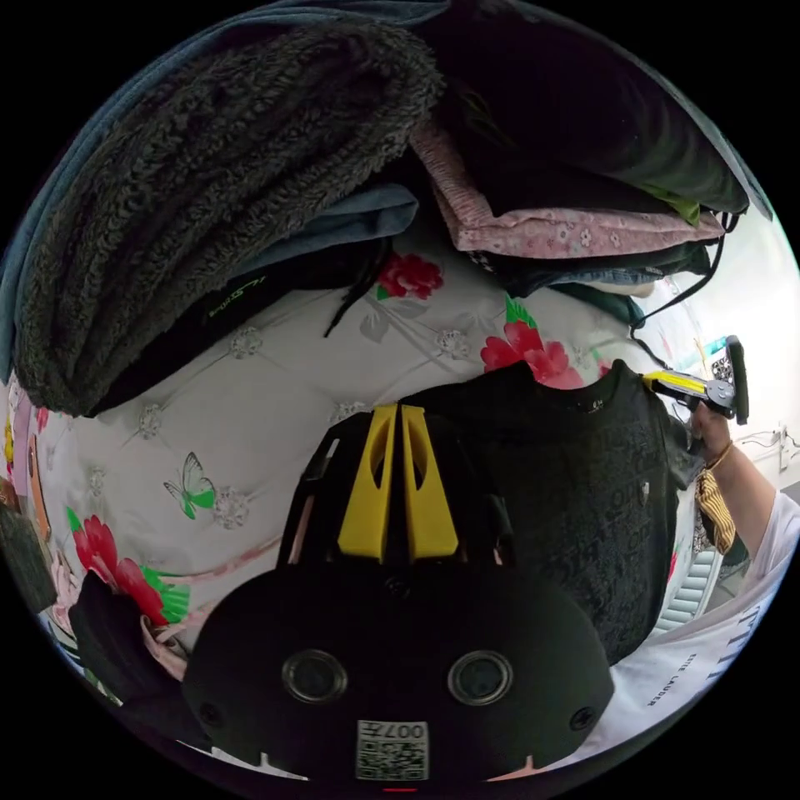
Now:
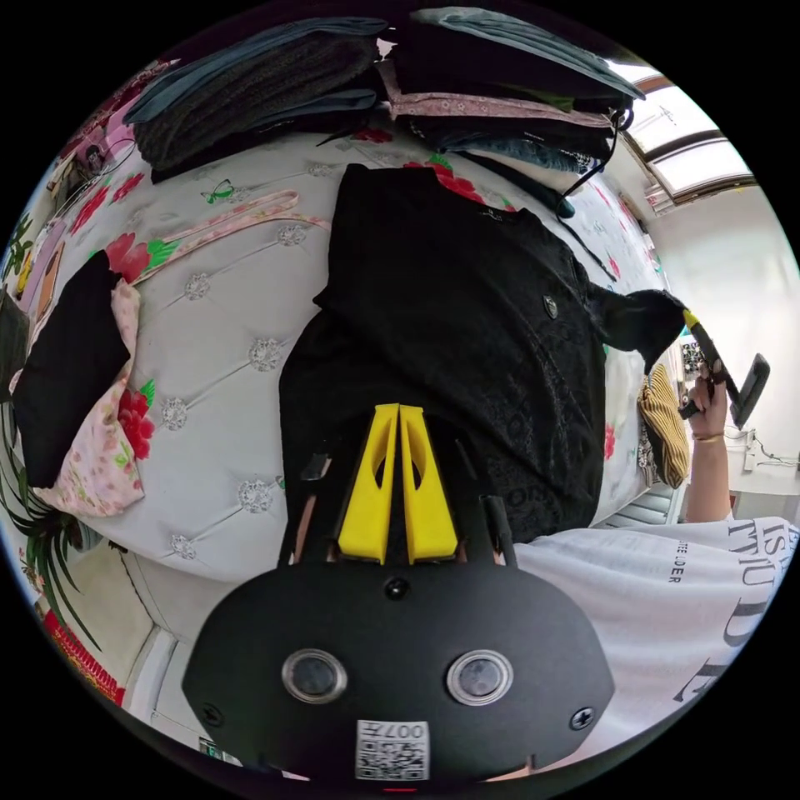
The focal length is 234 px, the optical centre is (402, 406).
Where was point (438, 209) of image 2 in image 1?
[552, 456]
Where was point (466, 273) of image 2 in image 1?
[582, 550]
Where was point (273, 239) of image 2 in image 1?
hidden
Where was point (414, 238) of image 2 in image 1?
[532, 541]
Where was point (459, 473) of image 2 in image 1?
on the gripper
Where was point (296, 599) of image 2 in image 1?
on the gripper
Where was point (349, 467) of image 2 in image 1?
on the gripper
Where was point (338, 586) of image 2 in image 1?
on the gripper
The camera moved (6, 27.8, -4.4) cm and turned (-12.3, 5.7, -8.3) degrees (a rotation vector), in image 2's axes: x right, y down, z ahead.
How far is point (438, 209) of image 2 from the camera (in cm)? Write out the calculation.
Match in image 1: (552, 456)
Lens distortion: too large to triangulate
Depth by eye: about 24.1 cm
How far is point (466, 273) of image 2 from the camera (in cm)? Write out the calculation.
Match in image 1: (582, 550)
Lens distortion: too large to triangulate
Depth by eye: about 24.5 cm
